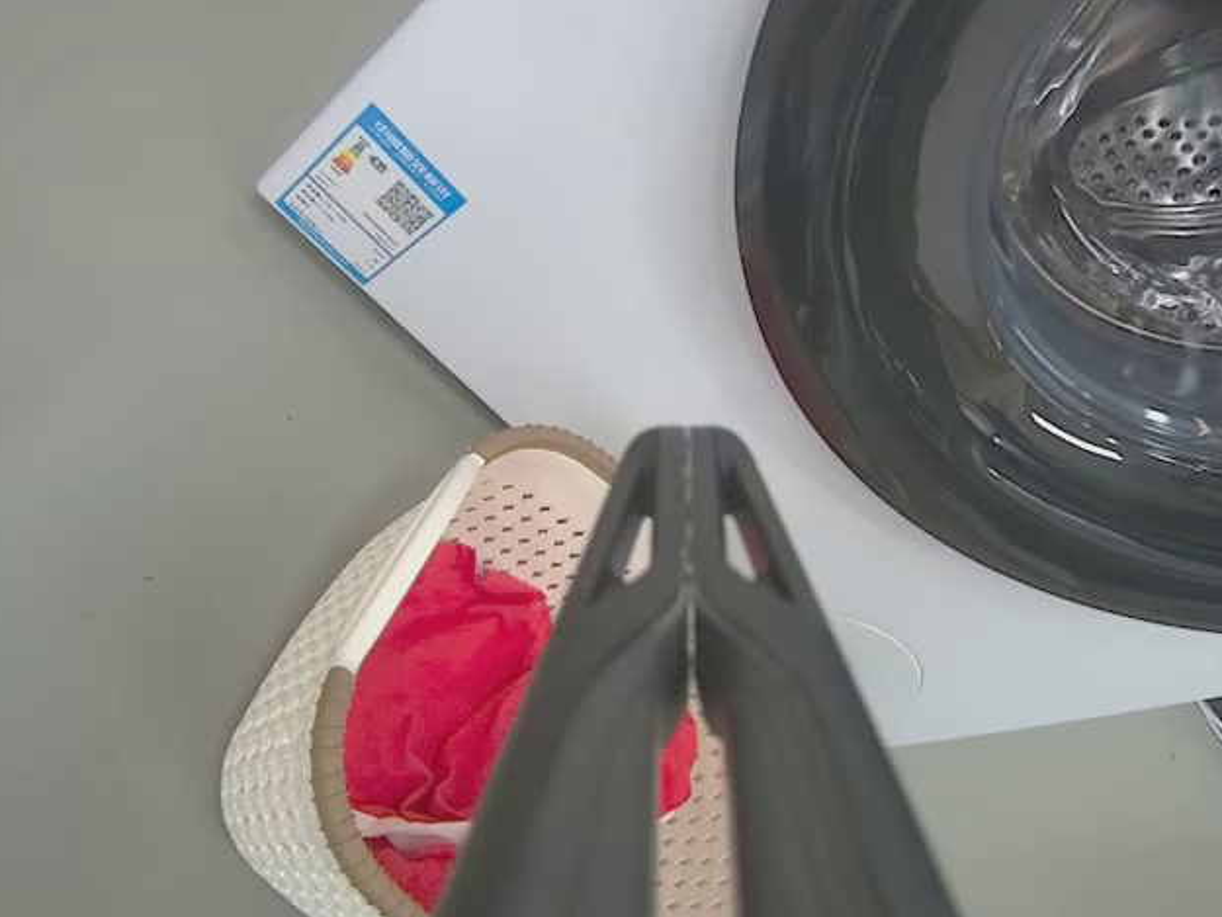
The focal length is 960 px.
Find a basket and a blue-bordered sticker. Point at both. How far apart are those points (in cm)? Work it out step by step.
Basket: at (511, 505), depth ≈ 54.8 cm
Blue-bordered sticker: at (370, 198), depth ≈ 55.7 cm
Difference across the image ≈ 19.6 cm
Depth difference = 55.7 - 54.8 = 0.9 cm
Total distance = √(difference across the image² + depth difference²) = √(19.6² + 0.9²) = 19.6 cm
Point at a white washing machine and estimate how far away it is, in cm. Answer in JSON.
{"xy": [1170, 94], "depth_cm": 42.6}
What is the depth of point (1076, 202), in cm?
47.2
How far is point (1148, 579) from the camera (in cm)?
54.8
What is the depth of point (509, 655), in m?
0.554
